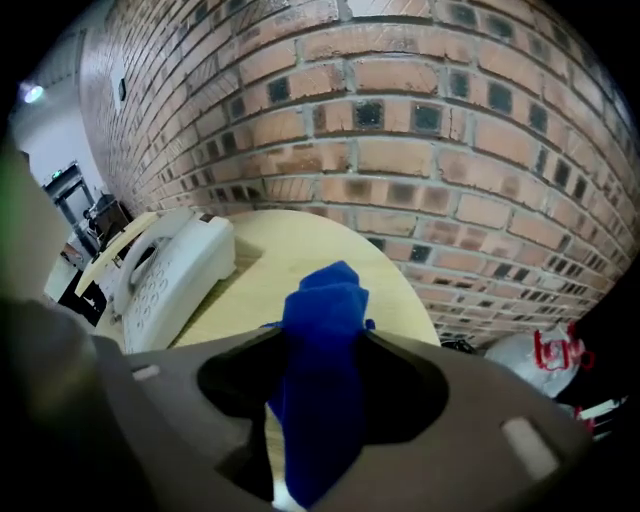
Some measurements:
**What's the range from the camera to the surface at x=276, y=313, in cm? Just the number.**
14.5

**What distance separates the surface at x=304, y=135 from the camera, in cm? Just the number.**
21.2

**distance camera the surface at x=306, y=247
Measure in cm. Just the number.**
21.4

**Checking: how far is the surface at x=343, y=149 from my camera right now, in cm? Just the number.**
21.1

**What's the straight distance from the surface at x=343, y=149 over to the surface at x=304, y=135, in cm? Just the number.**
7.0

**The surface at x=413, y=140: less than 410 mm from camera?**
yep

